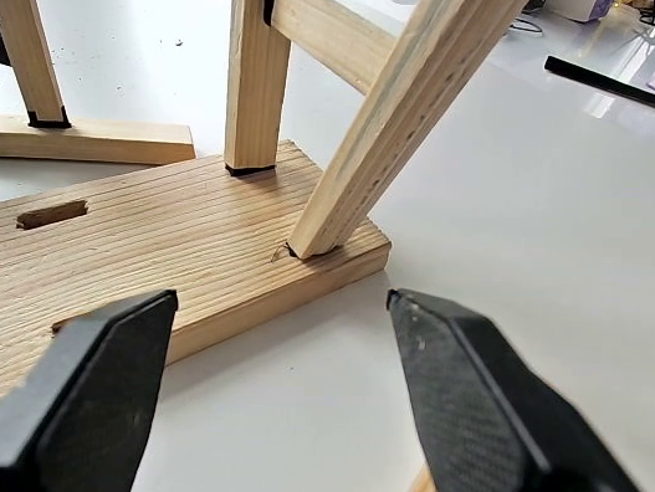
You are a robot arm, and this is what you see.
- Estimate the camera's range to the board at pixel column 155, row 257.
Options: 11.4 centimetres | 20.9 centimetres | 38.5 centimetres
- 20.9 centimetres
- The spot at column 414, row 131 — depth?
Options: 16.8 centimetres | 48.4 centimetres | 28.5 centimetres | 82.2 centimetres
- 16.8 centimetres
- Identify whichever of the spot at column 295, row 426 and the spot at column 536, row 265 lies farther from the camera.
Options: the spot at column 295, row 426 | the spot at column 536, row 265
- the spot at column 536, row 265
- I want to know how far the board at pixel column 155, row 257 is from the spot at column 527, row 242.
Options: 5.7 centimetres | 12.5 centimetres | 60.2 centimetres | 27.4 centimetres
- 27.4 centimetres
